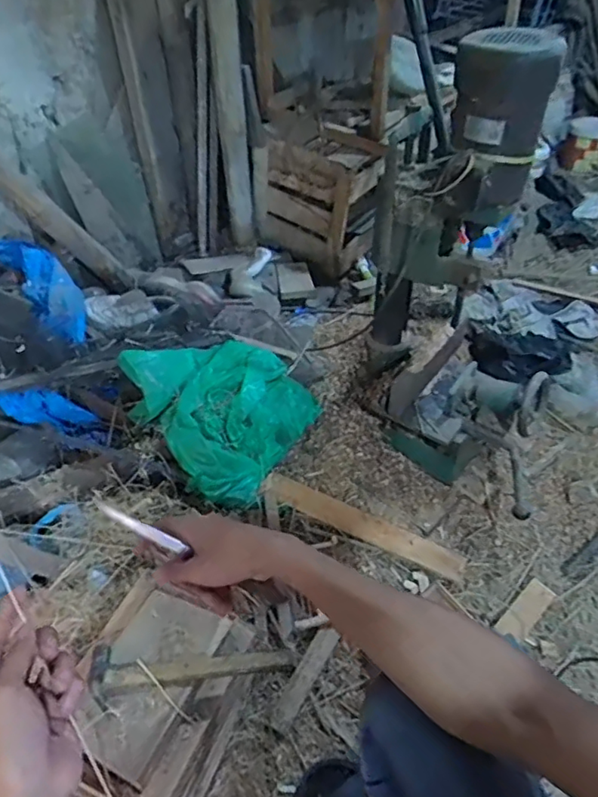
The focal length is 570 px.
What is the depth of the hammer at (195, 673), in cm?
70.9
